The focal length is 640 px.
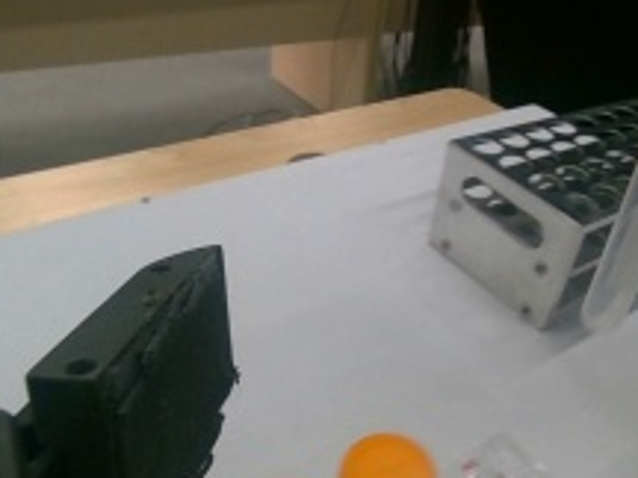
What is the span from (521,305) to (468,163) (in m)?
0.088

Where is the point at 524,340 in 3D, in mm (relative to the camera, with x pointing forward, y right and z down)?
(345, 115, 57)

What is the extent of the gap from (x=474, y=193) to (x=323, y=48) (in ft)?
6.020

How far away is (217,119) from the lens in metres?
2.162

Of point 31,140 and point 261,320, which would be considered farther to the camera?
point 31,140

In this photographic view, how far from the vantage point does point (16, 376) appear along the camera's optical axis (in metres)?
0.310

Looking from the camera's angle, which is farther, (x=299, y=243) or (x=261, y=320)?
(x=299, y=243)

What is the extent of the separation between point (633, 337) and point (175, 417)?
34.0 cm

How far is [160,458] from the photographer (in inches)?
2.92

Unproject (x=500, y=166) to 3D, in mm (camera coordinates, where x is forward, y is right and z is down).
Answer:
(355, 103, -41)

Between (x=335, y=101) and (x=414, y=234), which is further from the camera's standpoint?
(x=335, y=101)

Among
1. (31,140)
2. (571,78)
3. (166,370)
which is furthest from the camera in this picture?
(31,140)

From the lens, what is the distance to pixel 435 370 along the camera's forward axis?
0.324 meters

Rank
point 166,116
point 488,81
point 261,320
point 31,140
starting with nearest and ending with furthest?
1. point 261,320
2. point 488,81
3. point 31,140
4. point 166,116

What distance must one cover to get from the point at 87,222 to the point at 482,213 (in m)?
0.241

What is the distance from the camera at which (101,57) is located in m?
1.554

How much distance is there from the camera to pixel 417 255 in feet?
1.337

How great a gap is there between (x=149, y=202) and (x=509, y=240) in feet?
0.770

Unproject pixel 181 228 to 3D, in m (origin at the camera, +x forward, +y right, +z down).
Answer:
(0.417, -0.084, -0.006)

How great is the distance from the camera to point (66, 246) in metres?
0.394

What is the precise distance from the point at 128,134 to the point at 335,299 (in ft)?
5.853

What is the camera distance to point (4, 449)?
0.060m

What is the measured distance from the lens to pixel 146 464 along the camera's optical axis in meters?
0.071
